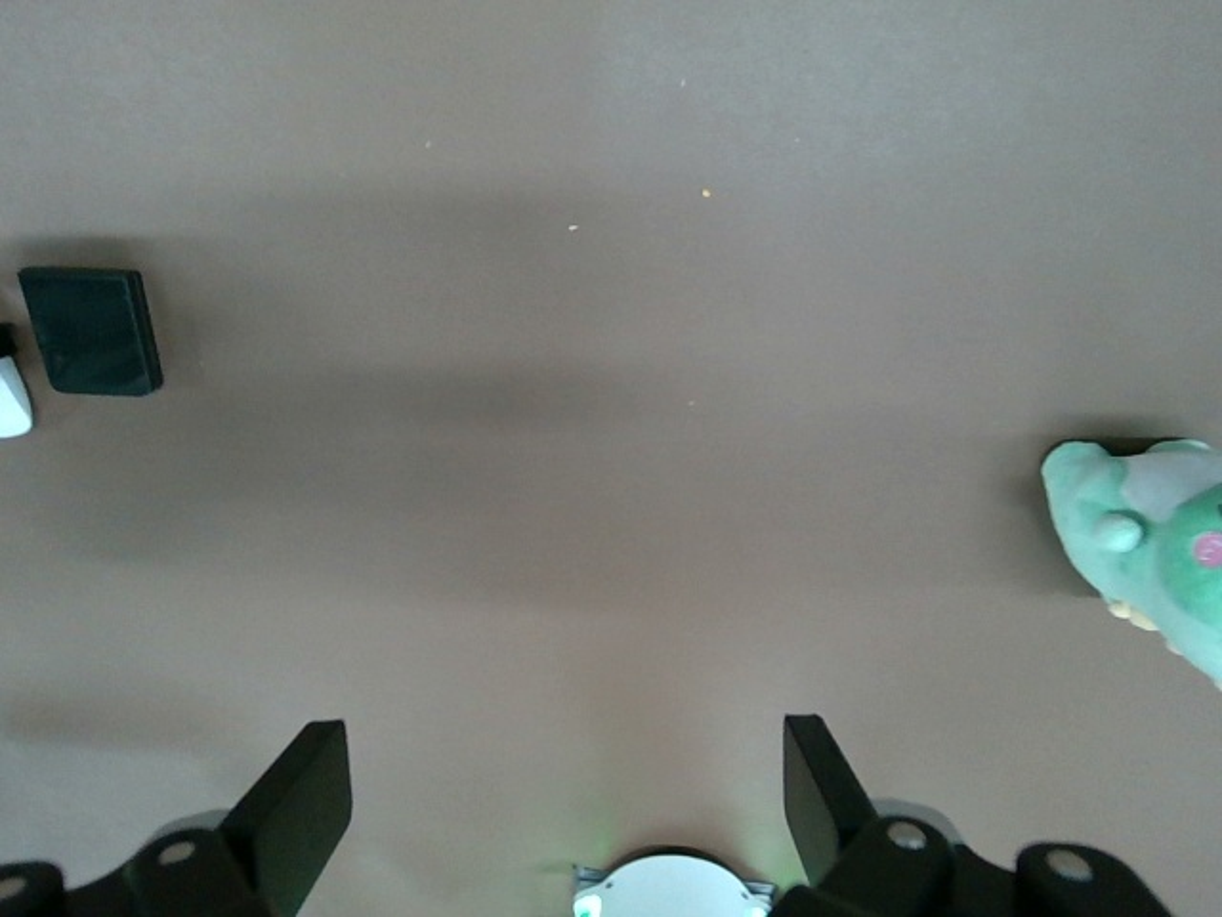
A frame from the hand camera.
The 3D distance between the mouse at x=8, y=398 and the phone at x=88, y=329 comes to 8.5cm.
